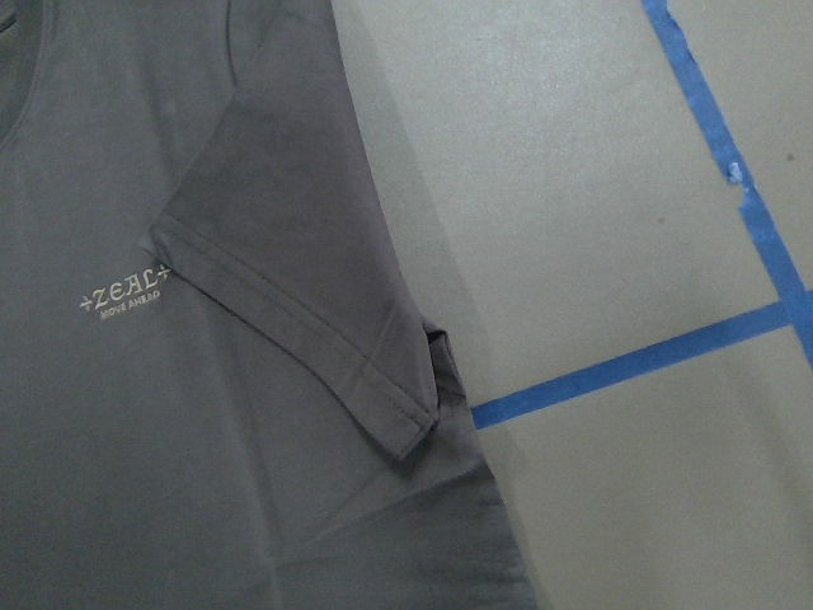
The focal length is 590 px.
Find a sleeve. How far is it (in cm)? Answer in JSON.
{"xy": [272, 223], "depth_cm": 28.7}
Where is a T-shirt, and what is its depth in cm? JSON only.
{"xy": [235, 425], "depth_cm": 27.6}
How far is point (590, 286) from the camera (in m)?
0.25
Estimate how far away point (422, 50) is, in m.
0.28
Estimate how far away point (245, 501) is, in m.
0.27
